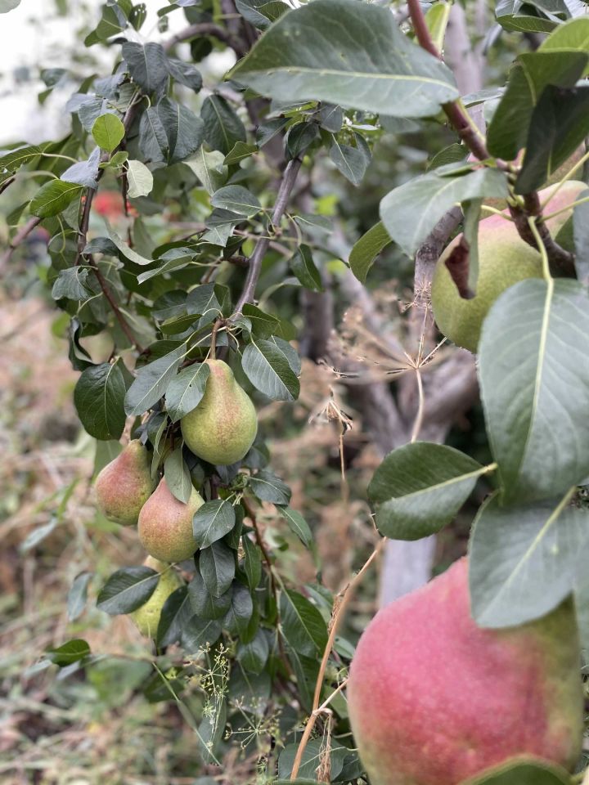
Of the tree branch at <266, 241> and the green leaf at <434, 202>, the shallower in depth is the green leaf.
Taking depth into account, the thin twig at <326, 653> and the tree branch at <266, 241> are 0.365 m apart.
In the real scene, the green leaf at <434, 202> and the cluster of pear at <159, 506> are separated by 0.347 m, point to point.
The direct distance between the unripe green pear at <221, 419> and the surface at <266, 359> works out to 0.059 m.
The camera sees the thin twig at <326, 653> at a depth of 0.767 m.
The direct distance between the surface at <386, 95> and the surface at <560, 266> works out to 0.157 m.
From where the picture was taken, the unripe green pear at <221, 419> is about 0.819 m away.
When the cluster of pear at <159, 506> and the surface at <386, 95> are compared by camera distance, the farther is the cluster of pear at <159, 506>.
